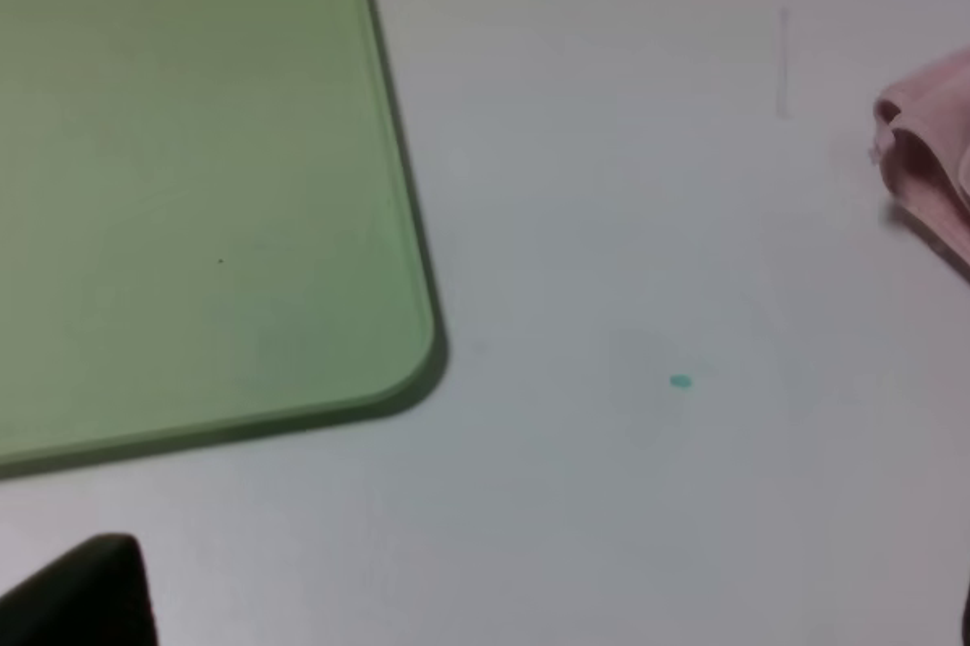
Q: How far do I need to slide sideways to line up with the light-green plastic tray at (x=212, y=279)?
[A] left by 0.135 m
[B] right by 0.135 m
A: [A] left by 0.135 m
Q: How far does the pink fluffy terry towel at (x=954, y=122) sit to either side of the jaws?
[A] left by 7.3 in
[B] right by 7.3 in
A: [B] right by 7.3 in
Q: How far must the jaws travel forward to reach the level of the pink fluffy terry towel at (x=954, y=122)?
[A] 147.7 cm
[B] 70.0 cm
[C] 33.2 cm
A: [C] 33.2 cm
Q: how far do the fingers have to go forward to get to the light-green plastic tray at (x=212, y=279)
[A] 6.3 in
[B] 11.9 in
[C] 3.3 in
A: [B] 11.9 in
